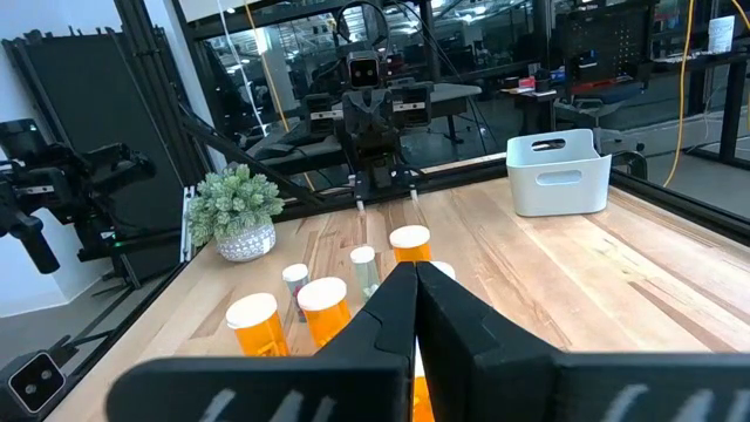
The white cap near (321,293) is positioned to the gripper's left.
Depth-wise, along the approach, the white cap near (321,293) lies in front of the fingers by 20.7cm.
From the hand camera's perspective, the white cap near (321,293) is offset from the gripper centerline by 13.9cm down.
